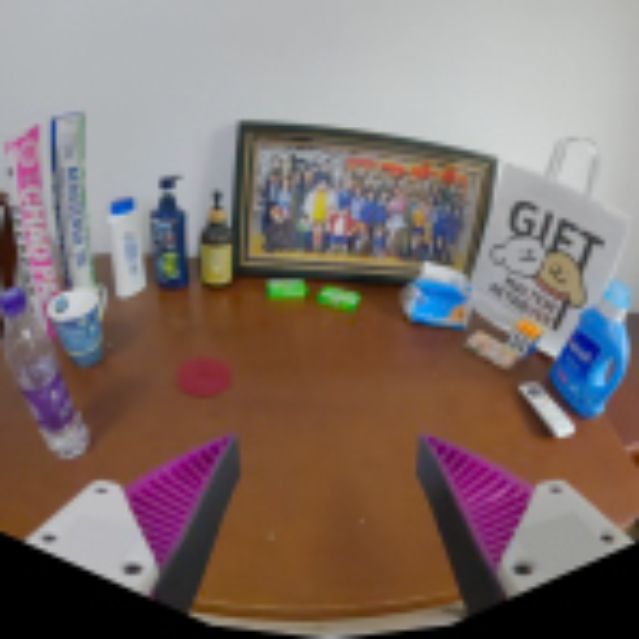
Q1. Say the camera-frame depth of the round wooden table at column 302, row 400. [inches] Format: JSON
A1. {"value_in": 21.5}

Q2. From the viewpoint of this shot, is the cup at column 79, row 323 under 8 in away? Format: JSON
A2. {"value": false}

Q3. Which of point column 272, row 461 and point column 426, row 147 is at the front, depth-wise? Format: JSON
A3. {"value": "point column 272, row 461"}

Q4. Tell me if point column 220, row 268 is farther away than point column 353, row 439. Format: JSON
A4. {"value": true}

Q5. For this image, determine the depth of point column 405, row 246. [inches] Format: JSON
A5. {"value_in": 33.6}

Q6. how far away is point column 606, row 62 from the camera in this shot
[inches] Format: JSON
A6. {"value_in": 25.2}

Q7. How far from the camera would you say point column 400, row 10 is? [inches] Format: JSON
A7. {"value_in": 24.2}

